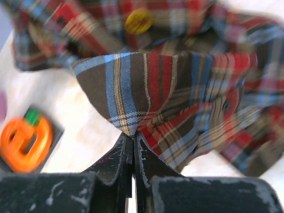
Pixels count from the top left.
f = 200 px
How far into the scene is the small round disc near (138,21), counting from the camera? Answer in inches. Roughly 13.6 inches.
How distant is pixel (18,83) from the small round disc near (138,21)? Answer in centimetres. About 39.2 centimetres apart.
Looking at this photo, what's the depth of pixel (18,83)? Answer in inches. About 21.1 inches from the camera.
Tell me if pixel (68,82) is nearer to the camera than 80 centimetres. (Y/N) Y
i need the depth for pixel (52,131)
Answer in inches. Roughly 17.3 inches from the viewpoint.
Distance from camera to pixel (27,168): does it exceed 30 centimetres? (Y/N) Y
